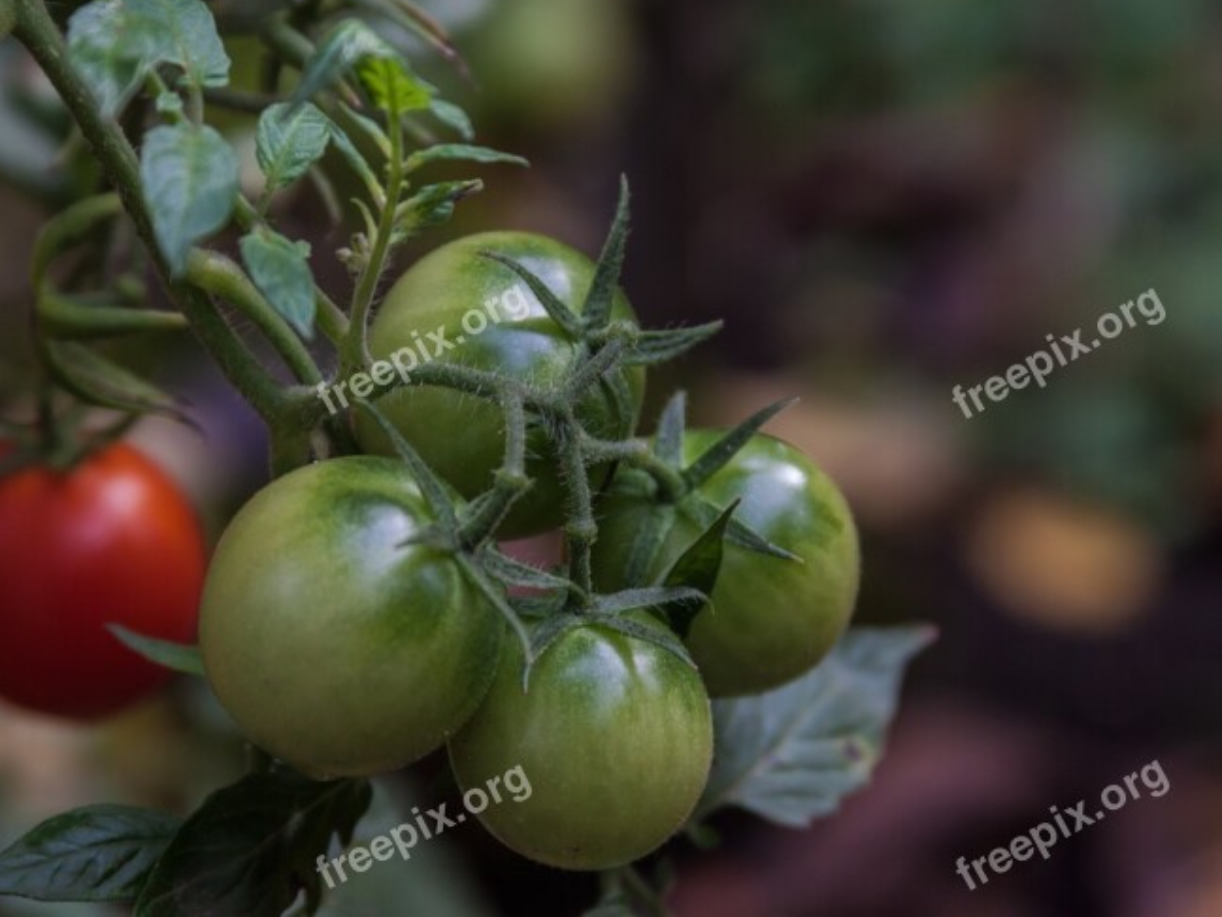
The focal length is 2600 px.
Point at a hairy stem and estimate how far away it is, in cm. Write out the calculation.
Location: (378, 250)
Endpoints: (351, 366), (398, 112)
Size in pixels = sqrt((398 - 351)^2 + (366 - 112)^2) = 258 px
Real size ≈ 2.9 cm
Depth = focal length * real size / size in pixels = 2600 * 2.9 / 258 = 29.2 cm
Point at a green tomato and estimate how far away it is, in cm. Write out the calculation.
Location: (344, 623)
Endpoints: (295, 472), (393, 766)
Size in pixels = sqrt((393 - 295)^2 + (766 - 472)^2) = 310 px
Real size ≈ 3.4 cm
Depth = focal length * real size / size in pixels = 2600 * 3.4 / 310 = 28.5 cm
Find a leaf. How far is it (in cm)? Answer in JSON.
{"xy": [78, 857], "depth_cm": 30.8}
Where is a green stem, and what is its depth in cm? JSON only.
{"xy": [136, 206], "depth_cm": 29.2}
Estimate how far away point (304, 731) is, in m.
0.282
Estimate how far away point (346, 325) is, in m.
0.302
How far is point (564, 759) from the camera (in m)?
0.289
